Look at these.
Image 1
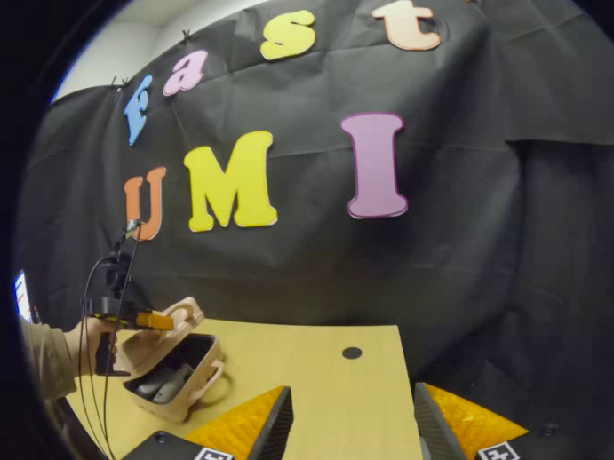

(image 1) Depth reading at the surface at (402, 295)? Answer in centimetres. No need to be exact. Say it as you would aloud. Seventy-five centimetres.
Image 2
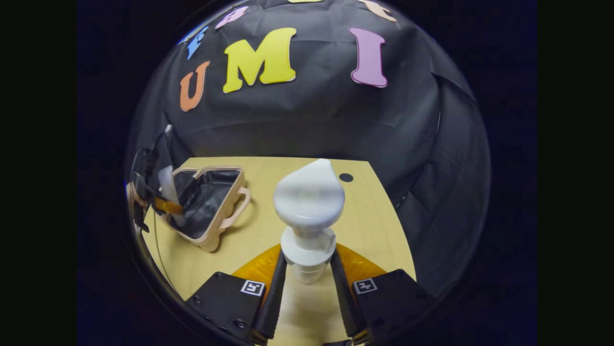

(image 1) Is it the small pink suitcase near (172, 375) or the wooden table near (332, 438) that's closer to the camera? The wooden table.
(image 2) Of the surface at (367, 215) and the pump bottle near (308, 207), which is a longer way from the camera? The surface at (367, 215).
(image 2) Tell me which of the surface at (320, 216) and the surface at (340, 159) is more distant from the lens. The surface at (340, 159).
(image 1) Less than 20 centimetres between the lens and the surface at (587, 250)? Nope.
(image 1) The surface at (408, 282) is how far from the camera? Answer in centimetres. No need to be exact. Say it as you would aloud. Seventy-four centimetres.
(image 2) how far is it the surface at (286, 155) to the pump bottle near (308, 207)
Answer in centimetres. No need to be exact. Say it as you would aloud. Sixty-three centimetres.
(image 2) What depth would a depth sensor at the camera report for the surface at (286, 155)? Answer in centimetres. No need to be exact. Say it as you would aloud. Sixty-eight centimetres.
